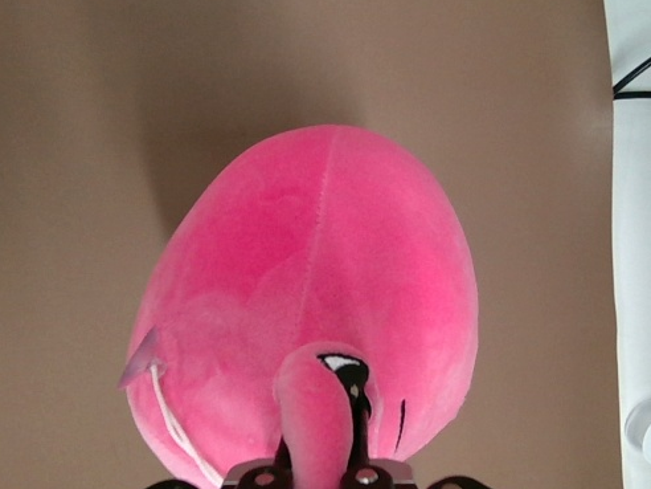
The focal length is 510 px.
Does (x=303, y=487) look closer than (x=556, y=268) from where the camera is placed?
Yes

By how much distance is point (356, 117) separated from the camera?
414mm

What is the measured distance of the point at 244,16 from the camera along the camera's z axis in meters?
0.394

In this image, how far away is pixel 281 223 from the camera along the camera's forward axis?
20.2 cm

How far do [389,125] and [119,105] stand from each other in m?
0.208

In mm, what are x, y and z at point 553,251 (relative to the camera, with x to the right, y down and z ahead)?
(206, 6, 448)

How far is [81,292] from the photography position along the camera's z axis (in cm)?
41.7

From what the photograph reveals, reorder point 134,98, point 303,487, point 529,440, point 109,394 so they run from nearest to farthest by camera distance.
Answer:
point 303,487 < point 134,98 < point 109,394 < point 529,440

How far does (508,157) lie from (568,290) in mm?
138

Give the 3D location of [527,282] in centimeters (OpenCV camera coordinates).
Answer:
(18.3, 3.5, 45.1)

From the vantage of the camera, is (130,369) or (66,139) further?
(66,139)

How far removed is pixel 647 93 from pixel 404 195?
0.354 m

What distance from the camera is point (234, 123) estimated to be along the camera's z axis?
406mm

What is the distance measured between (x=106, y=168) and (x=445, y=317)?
30.5 centimetres

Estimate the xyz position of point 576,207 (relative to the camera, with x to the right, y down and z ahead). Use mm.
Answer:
(225, -33, 443)

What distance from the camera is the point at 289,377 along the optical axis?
0.497 feet

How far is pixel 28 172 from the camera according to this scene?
399mm

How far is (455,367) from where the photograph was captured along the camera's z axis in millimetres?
213

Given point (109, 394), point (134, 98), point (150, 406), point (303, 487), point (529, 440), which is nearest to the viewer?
point (303, 487)

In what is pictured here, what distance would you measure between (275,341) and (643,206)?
1.382 feet

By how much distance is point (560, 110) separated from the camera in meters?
0.427

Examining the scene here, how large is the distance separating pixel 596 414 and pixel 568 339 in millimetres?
87

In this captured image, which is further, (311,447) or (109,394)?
(109,394)
